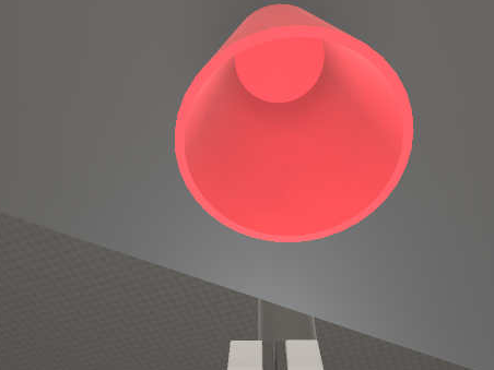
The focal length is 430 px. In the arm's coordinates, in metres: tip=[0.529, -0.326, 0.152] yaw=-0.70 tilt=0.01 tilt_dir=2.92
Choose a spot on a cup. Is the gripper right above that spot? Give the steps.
Cup: pixel (293, 129)
Where the gripper would land: (268, 185)
Offset right in the picture ≈ 0.013 m
Offset up in the picture ≈ 0.005 m
Picture right, in the arm's axes = (cos(yaw), sin(yaw)) = (cos(-0.70), sin(-0.70)) = (0.765, -0.644)
Picture up, in the arm's axes = (-sin(yaw), cos(yaw)) = (0.644, 0.765)
Move = offset right · picture right + offset up · picture up = 0.013 · (0.765, -0.644) + 0.005 · (0.644, 0.765) = (0.013, -0.005) m
Goal = tip + move = (0.529, -0.326) + (0.013, -0.005) = (0.542, -0.331) m
Length of the move = √(0.013² + (-0.005)²) = 0.014 m
Lined up (within 0.02 m)? 0.014 < 0.02, so yes
